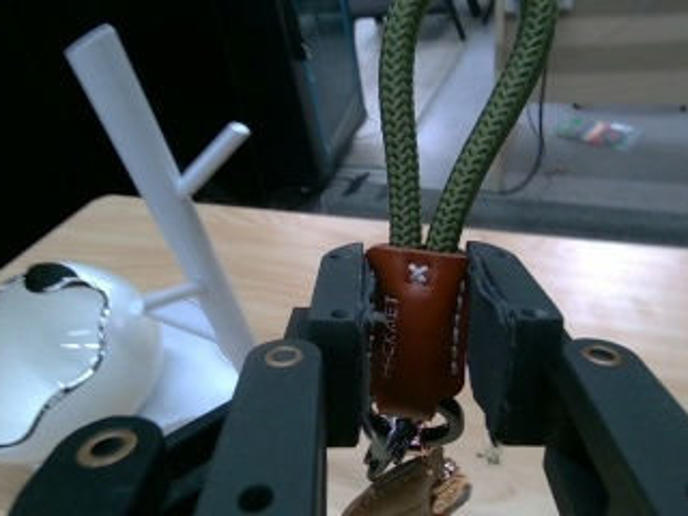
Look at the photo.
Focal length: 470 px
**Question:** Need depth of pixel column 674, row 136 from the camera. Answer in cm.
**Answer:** 161.5

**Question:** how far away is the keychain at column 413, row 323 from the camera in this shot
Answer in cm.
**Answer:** 9.5

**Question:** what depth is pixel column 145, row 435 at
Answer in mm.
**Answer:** 63

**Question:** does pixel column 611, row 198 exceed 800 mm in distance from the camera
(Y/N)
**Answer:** Y.

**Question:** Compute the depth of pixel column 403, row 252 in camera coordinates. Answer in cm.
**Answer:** 9.5

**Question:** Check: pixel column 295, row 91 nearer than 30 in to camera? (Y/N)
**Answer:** N.

